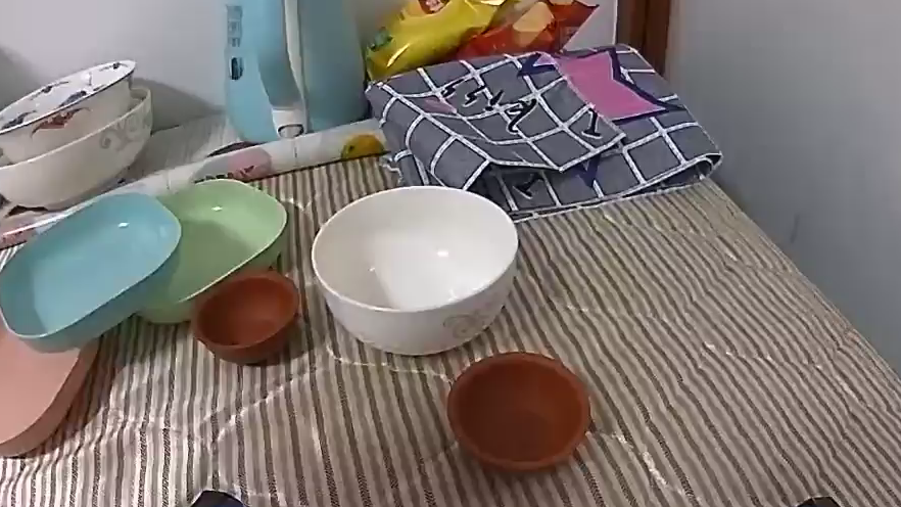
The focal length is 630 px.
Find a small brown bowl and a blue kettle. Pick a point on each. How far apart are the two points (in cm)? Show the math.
Small brown bowl: pixel (519, 408), depth: about 33.5 cm
Blue kettle: pixel (292, 44), depth: about 49.4 cm
Gap across the image: about 35.3 cm
Depth gap = 49.4 - 33.5 = 15.9 cm
Total distance = sqrt(gap across the image^2 + depth gap^2) = sqrt(35.3^2 + 15.9^2) = 38.7 cm
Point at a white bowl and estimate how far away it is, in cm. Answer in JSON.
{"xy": [417, 265], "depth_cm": 40.8}
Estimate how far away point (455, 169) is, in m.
0.446
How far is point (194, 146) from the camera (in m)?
0.588
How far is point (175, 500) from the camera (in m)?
0.292
